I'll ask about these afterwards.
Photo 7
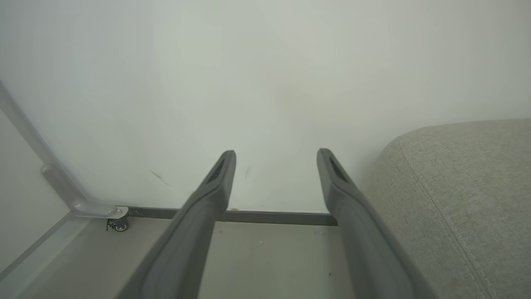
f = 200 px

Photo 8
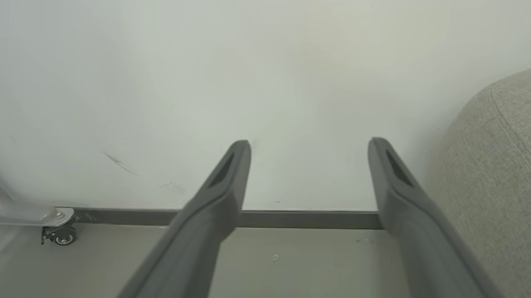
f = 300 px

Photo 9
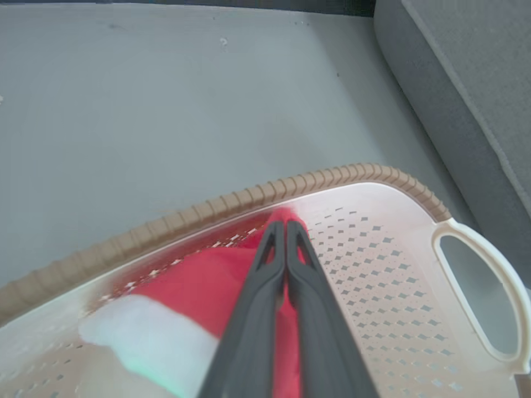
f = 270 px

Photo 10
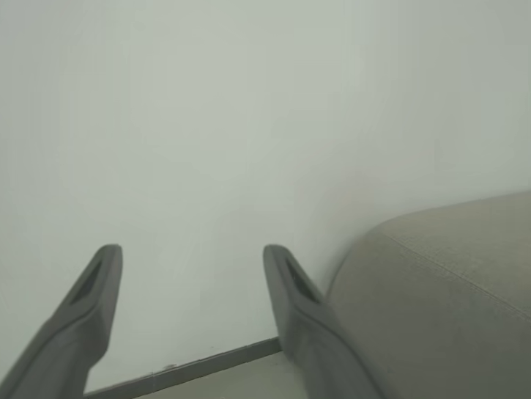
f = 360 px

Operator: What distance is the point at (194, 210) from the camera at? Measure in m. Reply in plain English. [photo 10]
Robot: About 0.524m.
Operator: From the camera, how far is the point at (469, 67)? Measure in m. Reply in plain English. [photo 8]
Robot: Roughly 0.312m from the viewpoint.
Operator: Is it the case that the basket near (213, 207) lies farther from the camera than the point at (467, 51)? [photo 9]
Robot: No
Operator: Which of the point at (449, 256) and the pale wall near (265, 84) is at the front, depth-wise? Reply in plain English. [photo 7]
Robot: The nearer one is the point at (449, 256).
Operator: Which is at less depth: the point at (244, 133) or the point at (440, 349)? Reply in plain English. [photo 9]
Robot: That would be the point at (440, 349).
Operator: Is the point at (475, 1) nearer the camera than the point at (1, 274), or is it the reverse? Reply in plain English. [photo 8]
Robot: The point at (475, 1) is closer.
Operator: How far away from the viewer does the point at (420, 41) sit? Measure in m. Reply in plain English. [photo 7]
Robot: I'd estimate 0.296m.
